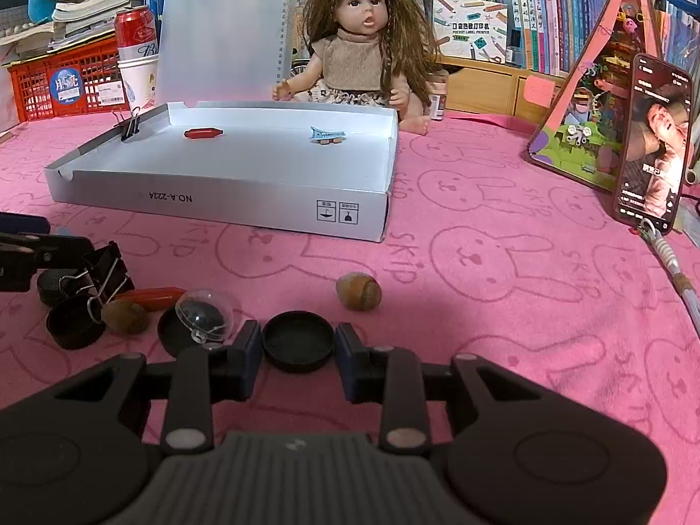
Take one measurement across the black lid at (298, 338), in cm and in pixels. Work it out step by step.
Real span ≈ 2.8 cm
Edge pixels: (298, 311), (298, 373)
Span in pixels = 373 - 311 = 62 px
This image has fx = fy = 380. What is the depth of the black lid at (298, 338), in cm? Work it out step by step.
Depth = focal length · real span / span in pixels = 380 · 2.8 / 62 = 17.2 cm
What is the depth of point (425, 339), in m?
0.175
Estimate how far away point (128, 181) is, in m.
0.266
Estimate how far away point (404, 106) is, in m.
0.428
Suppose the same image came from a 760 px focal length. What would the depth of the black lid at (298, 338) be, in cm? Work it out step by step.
Depth = focal length · real span / span in pixels = 760 · 2.8 / 62 = 34.3 cm
